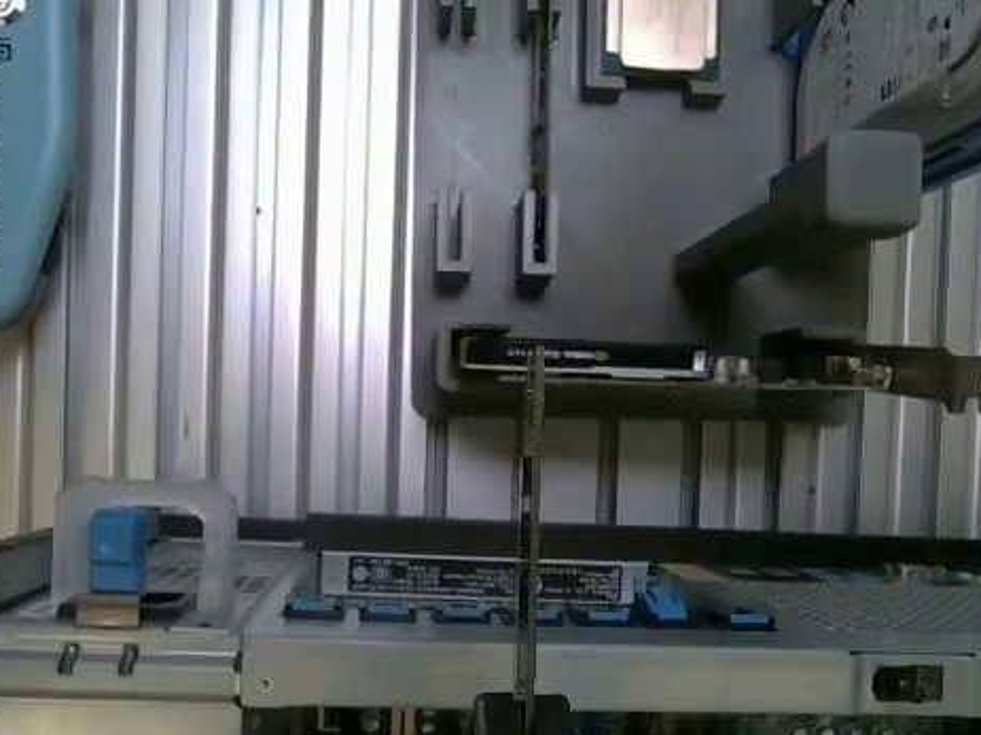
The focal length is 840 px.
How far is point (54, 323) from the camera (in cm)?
36.1
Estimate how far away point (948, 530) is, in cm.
40.3
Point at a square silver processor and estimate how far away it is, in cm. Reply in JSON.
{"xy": [660, 11], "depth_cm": 36.0}
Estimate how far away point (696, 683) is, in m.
0.214
